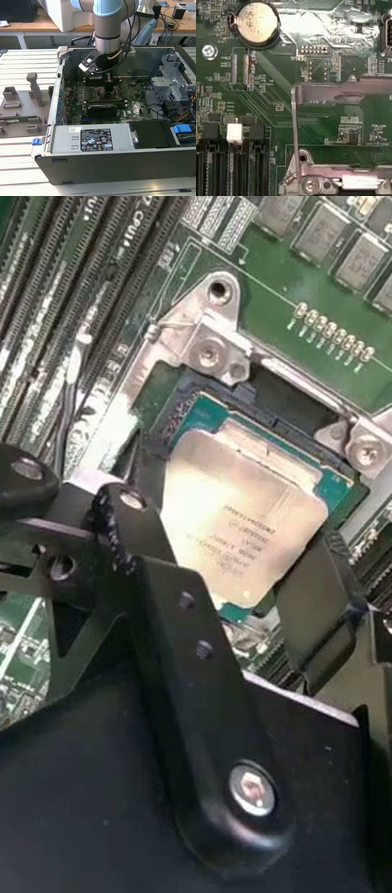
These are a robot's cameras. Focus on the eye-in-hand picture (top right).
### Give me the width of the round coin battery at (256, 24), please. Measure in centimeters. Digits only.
2.2

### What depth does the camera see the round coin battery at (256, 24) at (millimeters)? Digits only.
160

